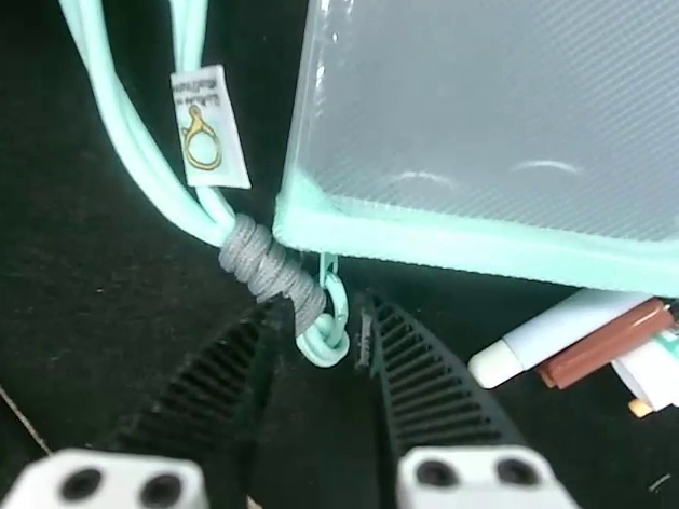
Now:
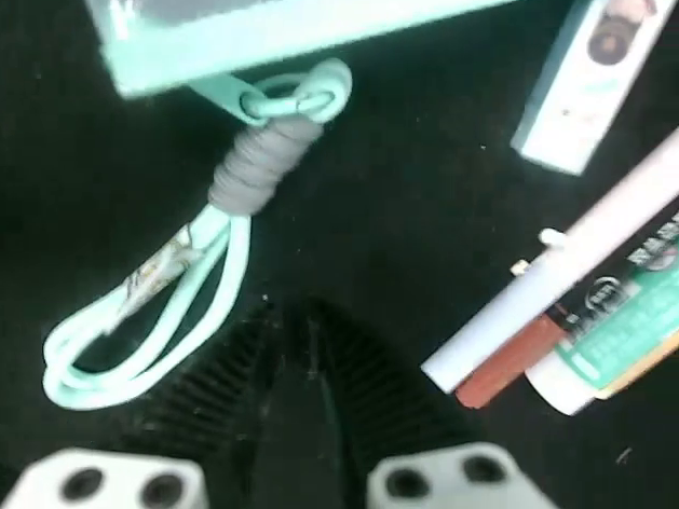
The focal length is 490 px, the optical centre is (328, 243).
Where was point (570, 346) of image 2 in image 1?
[673, 337]
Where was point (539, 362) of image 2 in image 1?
[633, 351]
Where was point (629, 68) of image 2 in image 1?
out of view
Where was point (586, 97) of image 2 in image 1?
out of view
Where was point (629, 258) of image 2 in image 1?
out of view
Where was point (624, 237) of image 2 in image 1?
out of view
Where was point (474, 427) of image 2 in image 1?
on the gripper
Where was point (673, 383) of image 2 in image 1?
out of view
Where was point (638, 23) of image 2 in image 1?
out of view
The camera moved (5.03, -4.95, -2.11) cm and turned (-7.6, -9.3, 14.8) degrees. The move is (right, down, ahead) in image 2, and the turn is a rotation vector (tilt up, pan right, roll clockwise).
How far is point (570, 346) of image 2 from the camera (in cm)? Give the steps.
Match in image 1: (673, 337)
Lens distortion: small
Without the rotation = (673, 337) rotated by (7.6, 9.3, -14.8) degrees = (812, 166)
Disparity in x = 812 − 570 = 242 px
Pixels from centre = 812 − 328 = 484 px
Depth = (focal length × move right − pixels from centre × move ahead) / disparity = (490 × 5.03 − 484 × (-2.11)) / 242 = (2464.7 − (-1021.24)) / 242 = 3485.94 / 242 = 14.4 cm
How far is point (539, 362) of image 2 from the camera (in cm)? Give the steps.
Match in image 1: (633, 351)
Lens distortion: small
Without the rotation = (633, 351) rotated by (7.6, 9.3, -14.8) degrees = (764, 193)
Disparity in x = 764 − 539 = 225 px
Pixels from centre = 764 − 328 = 436 px
Depth = (focal length × move right − pixels from centre × move ahead) / disparity = (490 × 5.03 − 436 × (-2.11)) / 225 = (2464.7 − (-919.96)) / 225 = 3384.66 / 225 = 15.0 cm
